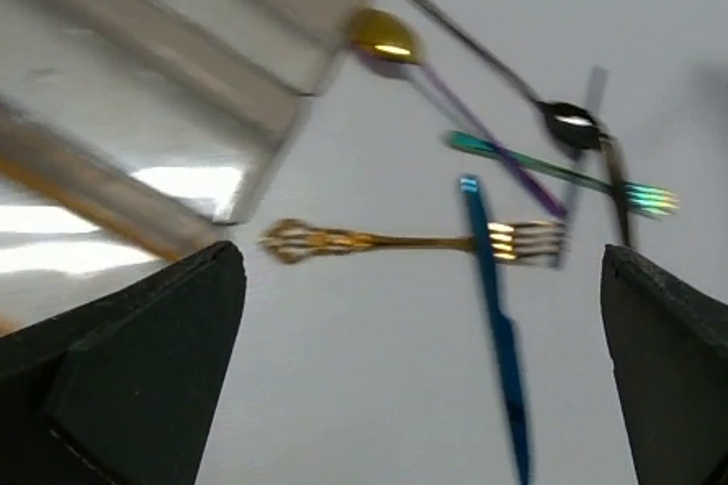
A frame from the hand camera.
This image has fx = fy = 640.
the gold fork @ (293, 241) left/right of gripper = Left.
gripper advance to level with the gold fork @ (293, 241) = 12.6 centimeters.
